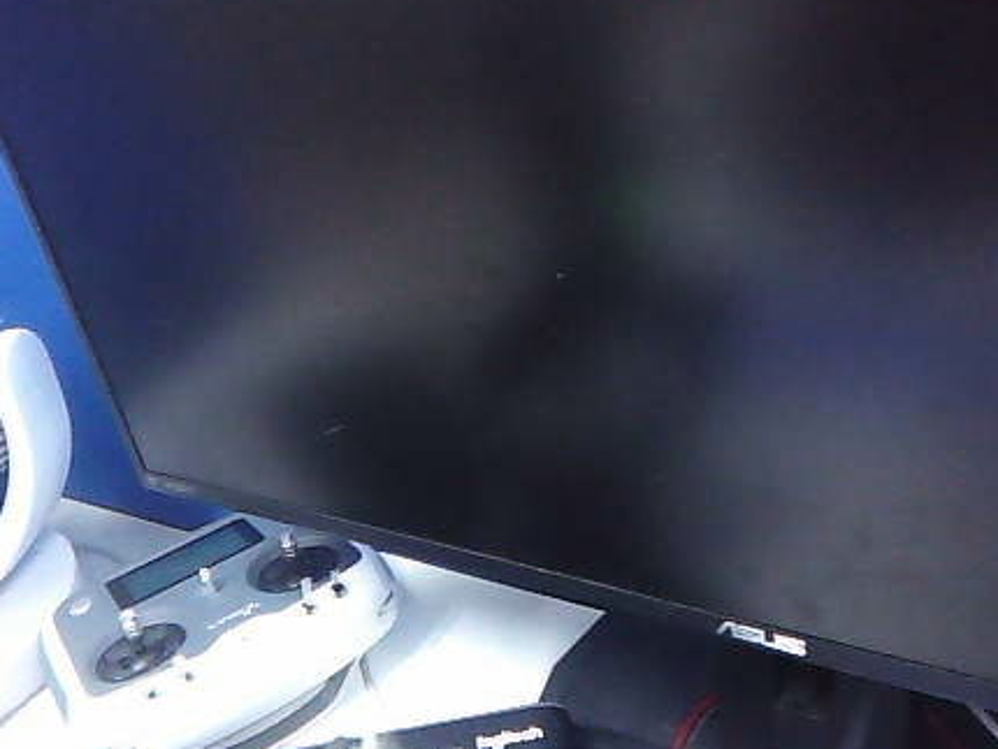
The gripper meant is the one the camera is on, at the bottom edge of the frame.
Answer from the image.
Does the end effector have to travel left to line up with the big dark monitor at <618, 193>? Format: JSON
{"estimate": false}
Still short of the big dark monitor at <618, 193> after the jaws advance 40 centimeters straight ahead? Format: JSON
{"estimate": false}
